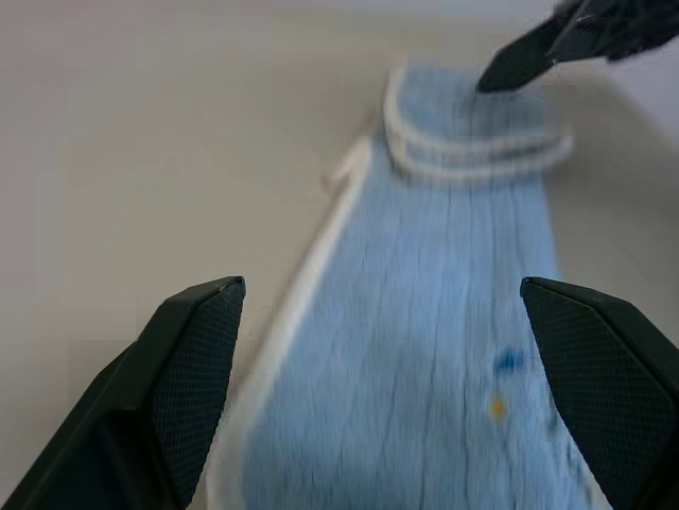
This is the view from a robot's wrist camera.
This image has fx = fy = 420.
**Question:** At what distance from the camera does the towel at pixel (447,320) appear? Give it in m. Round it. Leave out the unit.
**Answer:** 0.17

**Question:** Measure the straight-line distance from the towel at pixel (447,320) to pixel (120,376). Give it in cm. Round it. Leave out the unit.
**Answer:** 13

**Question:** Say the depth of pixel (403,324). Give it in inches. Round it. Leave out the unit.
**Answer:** 7

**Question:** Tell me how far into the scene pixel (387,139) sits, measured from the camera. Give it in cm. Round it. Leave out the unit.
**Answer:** 26

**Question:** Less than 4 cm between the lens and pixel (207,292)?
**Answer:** No.

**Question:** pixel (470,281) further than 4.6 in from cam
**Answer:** Yes.

